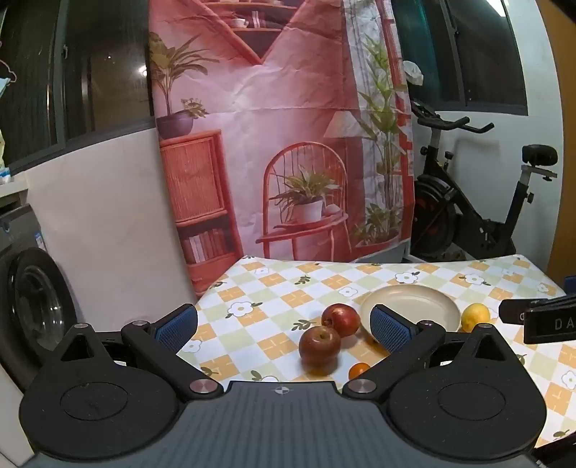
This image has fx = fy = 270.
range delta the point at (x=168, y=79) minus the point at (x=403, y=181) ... -62.6 cm
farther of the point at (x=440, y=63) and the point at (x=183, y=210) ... The point at (x=440, y=63)
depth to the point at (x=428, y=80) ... 151.6 cm
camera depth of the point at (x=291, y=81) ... 92.4 cm
